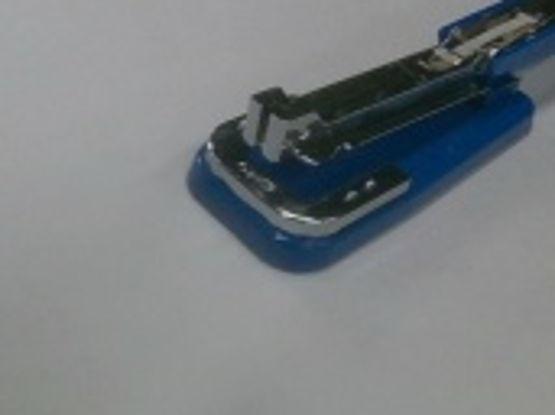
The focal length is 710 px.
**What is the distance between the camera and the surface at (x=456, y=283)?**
around 217 millimetres

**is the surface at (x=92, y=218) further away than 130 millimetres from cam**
yes

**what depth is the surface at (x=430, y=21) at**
around 337 millimetres

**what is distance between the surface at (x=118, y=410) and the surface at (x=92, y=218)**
around 66 millimetres

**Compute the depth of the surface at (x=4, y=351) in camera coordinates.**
around 172 millimetres

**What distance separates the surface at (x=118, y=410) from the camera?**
around 166 millimetres

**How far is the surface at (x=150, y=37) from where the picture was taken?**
around 290 millimetres

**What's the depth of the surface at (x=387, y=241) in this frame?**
around 225 millimetres

